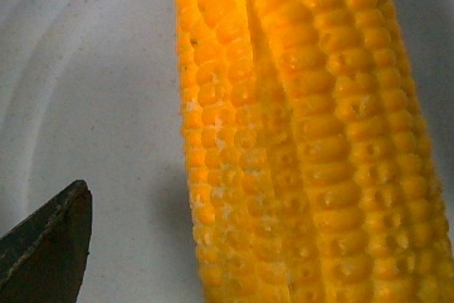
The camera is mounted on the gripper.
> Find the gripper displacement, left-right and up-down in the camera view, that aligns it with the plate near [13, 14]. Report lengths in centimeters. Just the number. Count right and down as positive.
-6.3, -2.6
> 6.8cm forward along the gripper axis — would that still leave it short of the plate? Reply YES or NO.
NO
